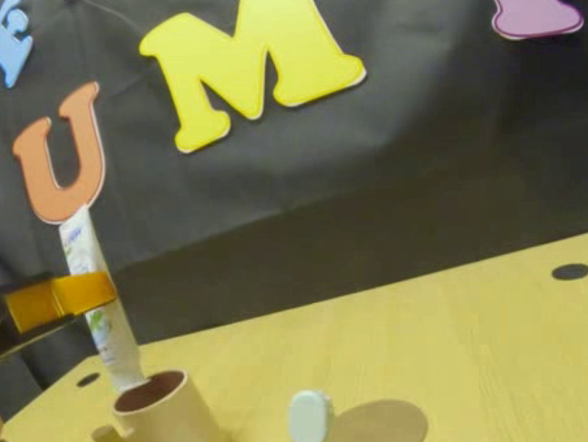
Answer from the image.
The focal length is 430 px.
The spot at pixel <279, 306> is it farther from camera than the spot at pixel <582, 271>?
Yep.
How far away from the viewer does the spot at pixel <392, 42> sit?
590 millimetres.
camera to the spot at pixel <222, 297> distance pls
770 millimetres.
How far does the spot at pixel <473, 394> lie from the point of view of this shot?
290 millimetres.
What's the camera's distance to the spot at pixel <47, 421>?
550 millimetres.
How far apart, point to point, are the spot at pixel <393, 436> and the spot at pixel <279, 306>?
480 millimetres.
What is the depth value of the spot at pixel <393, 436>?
271 millimetres.
